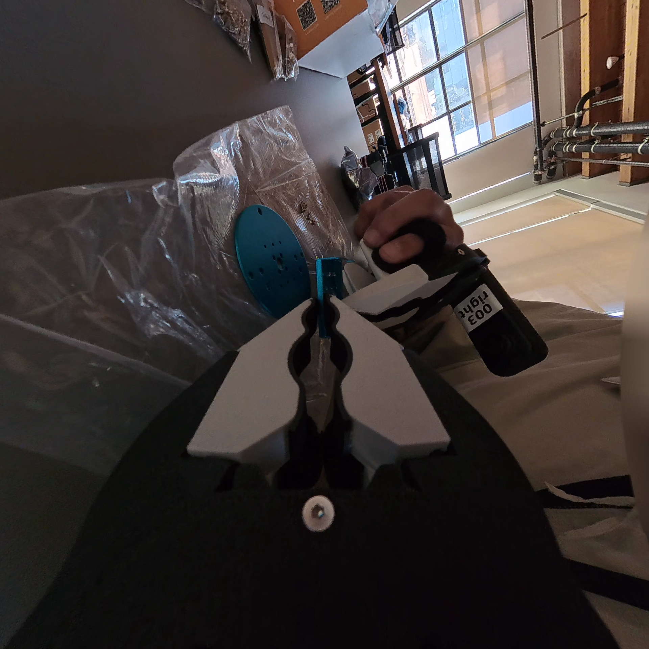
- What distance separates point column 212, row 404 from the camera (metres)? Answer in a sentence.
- Point column 212, row 404 appears at a camera distance of 0.075 metres.
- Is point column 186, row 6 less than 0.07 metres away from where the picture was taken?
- No
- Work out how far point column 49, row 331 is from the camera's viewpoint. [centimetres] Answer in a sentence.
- From the lens, point column 49, row 331 is about 7.6 centimetres away.
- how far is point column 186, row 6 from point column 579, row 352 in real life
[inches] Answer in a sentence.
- The 3D distance between point column 579, row 352 and point column 186, row 6 comes to 16.6 inches.
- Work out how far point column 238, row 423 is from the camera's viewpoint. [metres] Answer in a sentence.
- Point column 238, row 423 appears at a camera distance of 0.070 metres.
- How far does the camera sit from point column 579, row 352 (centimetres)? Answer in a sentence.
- Point column 579, row 352 is at a depth of 27.9 centimetres.
